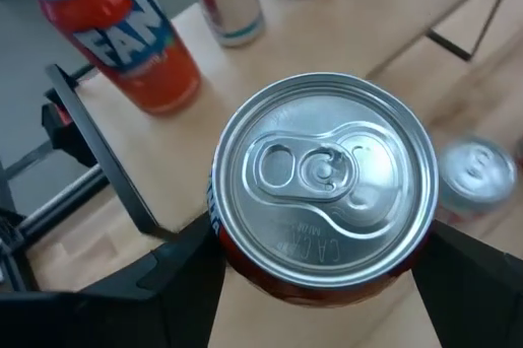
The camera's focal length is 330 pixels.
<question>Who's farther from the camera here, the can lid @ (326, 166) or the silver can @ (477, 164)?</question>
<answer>The silver can.</answer>
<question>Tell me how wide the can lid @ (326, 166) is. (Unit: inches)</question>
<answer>2.3 in.</answer>
